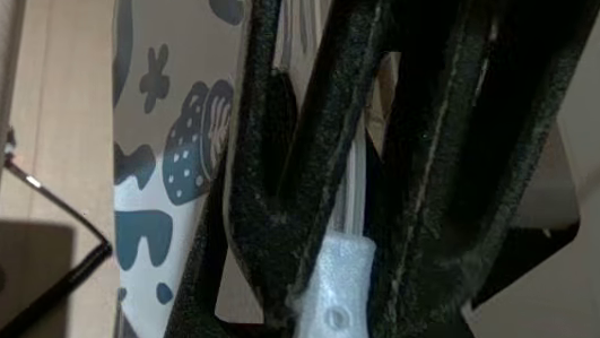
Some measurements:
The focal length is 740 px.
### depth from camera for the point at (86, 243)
around 1005mm

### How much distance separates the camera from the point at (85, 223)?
around 1018mm

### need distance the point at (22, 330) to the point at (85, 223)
around 169mm

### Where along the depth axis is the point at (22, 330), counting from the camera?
around 929mm

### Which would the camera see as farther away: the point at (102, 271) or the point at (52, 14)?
the point at (52, 14)

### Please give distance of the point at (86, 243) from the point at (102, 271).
around 46mm

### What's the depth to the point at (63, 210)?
around 1015mm

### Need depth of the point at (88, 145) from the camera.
around 1102mm

